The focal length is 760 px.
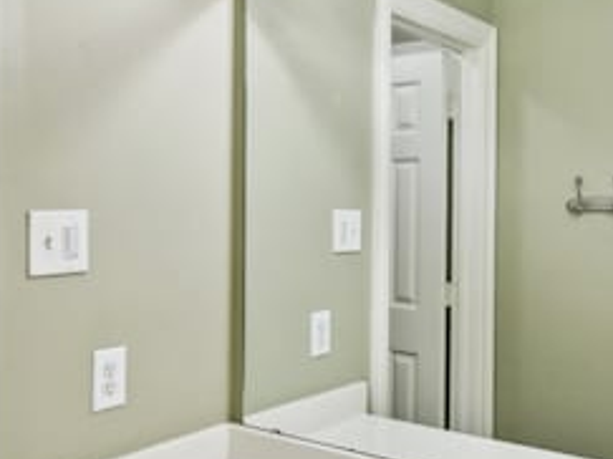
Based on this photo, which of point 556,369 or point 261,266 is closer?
point 556,369

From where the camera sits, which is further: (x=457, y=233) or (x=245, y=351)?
(x=245, y=351)

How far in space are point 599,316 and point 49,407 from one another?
1016 millimetres

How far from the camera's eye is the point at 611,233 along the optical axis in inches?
49.6

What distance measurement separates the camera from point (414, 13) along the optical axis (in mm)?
1505

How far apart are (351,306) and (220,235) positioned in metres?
0.35

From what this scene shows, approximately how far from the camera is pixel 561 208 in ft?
4.30

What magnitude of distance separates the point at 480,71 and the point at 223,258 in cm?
74

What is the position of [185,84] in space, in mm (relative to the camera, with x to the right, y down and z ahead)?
(-255, -315, 1686)

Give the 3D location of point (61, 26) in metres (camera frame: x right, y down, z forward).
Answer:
(-0.45, -0.38, 1.47)

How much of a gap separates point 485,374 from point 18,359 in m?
0.85

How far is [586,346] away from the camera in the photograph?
130cm

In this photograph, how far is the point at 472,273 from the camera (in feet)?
4.71

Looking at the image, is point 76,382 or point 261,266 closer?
point 76,382

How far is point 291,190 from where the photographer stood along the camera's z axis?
1.77 m

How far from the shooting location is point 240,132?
70.8 inches

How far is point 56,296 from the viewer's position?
148cm

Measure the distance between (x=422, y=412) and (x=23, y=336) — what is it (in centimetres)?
77

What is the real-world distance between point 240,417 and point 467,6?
41.0 inches

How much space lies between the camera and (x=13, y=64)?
1401 mm

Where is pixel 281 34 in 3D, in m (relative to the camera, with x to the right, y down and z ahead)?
(-0.05, -0.45, 1.75)
